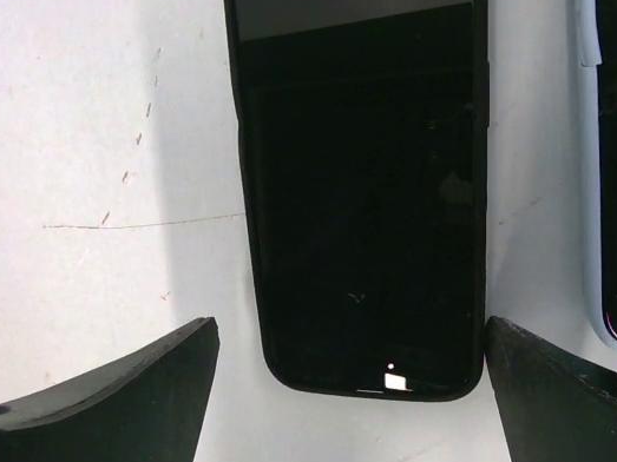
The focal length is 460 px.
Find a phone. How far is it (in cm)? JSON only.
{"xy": [360, 86], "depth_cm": 13.7}
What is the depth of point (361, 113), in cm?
13.9
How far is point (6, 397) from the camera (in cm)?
21.4
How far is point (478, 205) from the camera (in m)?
0.136
